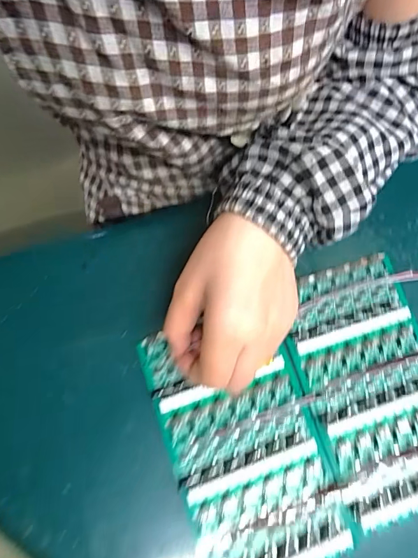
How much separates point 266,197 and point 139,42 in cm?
11.0

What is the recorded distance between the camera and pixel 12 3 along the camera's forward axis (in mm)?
191

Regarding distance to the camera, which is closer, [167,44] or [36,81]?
[167,44]

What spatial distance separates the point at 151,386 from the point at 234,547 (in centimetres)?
12.2

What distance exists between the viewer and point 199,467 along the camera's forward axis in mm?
252

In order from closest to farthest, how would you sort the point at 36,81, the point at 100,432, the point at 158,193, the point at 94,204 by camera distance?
1. the point at 36,81
2. the point at 100,432
3. the point at 158,193
4. the point at 94,204

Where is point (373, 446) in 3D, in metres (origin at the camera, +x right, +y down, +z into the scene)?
(0.122, 0.124, 0.255)

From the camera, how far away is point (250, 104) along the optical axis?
24.0 centimetres

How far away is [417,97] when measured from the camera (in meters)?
0.271

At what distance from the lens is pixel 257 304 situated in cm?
21.9

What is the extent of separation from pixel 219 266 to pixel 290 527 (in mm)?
187

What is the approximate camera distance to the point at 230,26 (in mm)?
195

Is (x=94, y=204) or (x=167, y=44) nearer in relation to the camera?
(x=167, y=44)

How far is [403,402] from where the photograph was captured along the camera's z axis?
259 millimetres

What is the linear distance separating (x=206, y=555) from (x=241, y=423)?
87mm

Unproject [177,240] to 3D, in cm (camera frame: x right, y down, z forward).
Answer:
(-2.6, -3.2, 30.7)

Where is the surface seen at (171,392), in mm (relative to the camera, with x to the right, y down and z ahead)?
(-27, 84, 263)

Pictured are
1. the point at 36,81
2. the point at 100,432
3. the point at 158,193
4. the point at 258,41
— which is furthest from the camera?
the point at 158,193

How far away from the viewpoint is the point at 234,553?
9.31 inches

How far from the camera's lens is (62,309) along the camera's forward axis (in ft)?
0.966

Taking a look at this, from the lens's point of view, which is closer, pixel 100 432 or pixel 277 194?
pixel 277 194

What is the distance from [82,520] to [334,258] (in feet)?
0.885

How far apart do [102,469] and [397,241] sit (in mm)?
295
